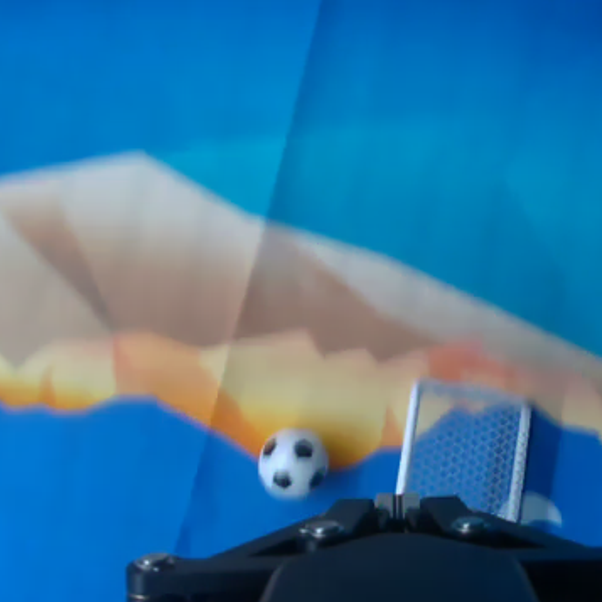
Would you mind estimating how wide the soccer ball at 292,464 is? 3.3 cm
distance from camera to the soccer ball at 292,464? 36.1 cm
